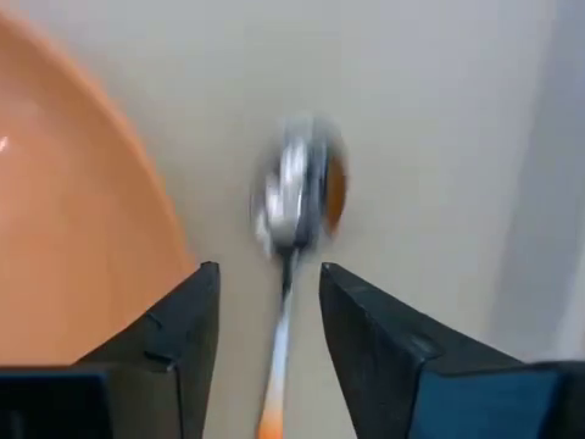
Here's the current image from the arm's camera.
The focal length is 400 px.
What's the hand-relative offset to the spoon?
1.3 centimetres to the right, 0.7 centimetres up and 6.3 centimetres forward in the hand's frame.

